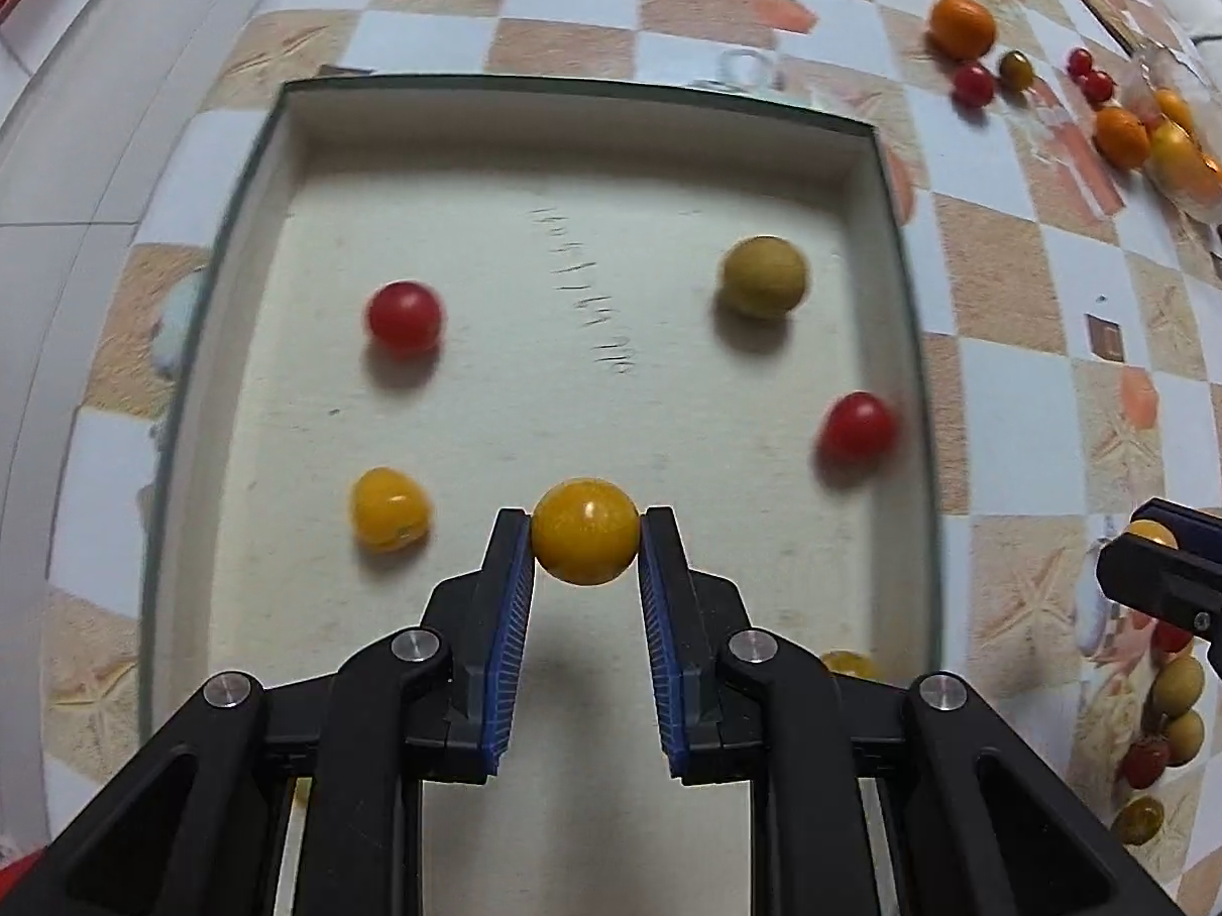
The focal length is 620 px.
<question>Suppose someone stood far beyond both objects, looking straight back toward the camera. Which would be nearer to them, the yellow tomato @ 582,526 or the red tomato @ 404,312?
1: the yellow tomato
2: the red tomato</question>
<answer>2: the red tomato</answer>
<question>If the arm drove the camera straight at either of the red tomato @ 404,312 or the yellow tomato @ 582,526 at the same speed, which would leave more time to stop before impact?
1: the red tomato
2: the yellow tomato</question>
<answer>1: the red tomato</answer>
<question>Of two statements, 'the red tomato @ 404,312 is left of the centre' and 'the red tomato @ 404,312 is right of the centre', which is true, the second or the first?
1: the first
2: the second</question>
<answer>1: the first</answer>
